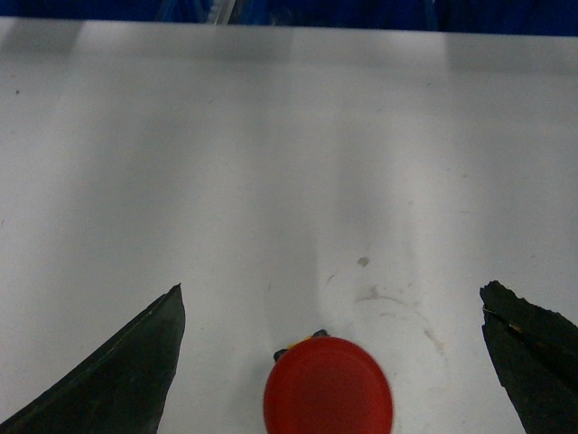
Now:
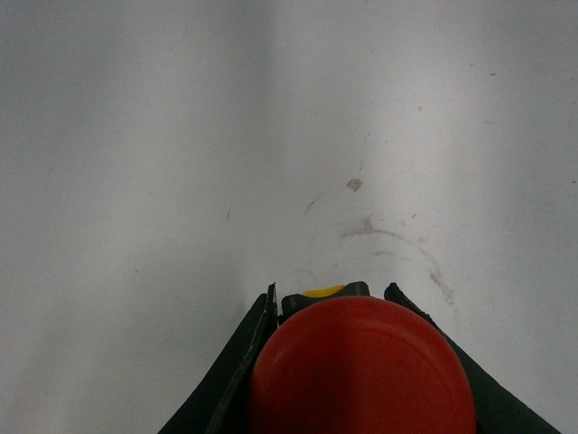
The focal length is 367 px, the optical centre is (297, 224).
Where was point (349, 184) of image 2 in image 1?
[359, 262]
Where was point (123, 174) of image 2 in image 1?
[190, 255]
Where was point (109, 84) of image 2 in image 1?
[181, 189]
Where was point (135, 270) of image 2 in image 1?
[200, 329]
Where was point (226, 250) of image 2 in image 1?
[268, 313]
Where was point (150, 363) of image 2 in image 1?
[211, 401]
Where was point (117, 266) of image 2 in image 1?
[186, 326]
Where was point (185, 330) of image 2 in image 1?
[238, 375]
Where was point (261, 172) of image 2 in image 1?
[293, 253]
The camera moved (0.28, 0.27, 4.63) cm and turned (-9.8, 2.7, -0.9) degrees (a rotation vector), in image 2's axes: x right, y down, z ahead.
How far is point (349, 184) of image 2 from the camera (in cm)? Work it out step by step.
In image 1: (359, 262)
Lens distortion: small
With the camera's turn undone = (359, 262) rotated by (9.8, -2.7, 0.9) degrees = (341, 200)
Disparity in y = 200 − 184 = 16 px
Pixels from centre = 200 − 224 = -24 px
Depth = (focal length × move down − pixels from centre × move ahead) ÷ disparity = (367 × 0.27 − (-24) × 4.63) ÷ 16 = (99.09 − (-111.12)) ÷ 16 = 210.21 ÷ 16 = 13.1 cm
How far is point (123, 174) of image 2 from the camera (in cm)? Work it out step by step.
In image 1: (190, 255)
Lens distortion: small
With the camera's turn undone = (190, 255) rotated by (9.8, -2.7, 0.9) degrees = (171, 190)
Disparity in x = 171 − 123 = 48 px
Pixels from centre = 171 − 297 = -126 px
Depth = (focal length × move right − pixels from centre × move ahead) ÷ disparity = (367 × 0.28 − (-126) × 4.63) ÷ 48 = (102.76 − (-583.38)) ÷ 48 = 686.14 ÷ 48 = 14.3 cm
